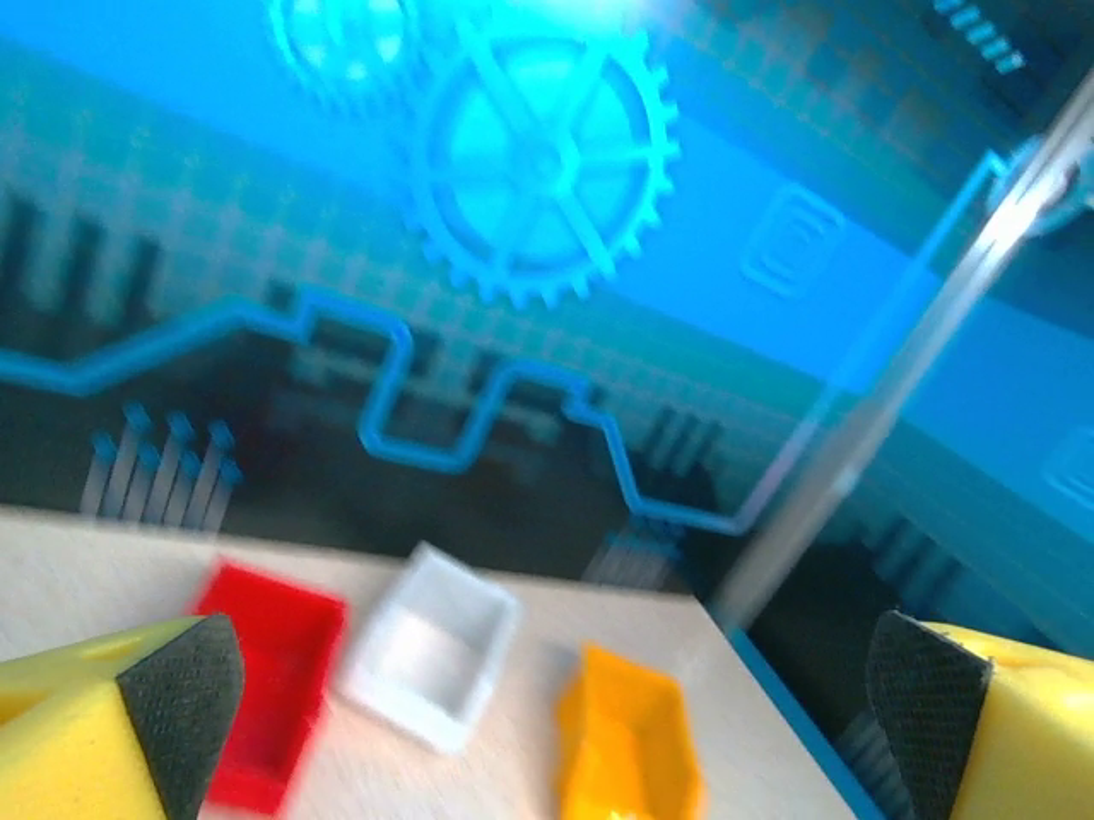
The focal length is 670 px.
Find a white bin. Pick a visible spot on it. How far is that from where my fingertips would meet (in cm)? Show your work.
Where the fingertips would meet: at (555, 653), depth ≈ 9.3 cm
White bin: at (428, 658), depth ≈ 68.3 cm
Ahead = object depth − fingertip depth = 68.3 − 9.3 = 59.0 cm
Right of the fingertips ≈ -12.4 cm
Down from the fingertips ≈ 22.3 cm
Distance = √(ahead² + right² + down²) = √(59.0² + (-12.4)² + 22.3²) = 64.3 cm
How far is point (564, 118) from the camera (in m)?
0.635
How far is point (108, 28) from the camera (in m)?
0.488
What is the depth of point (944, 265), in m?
0.912
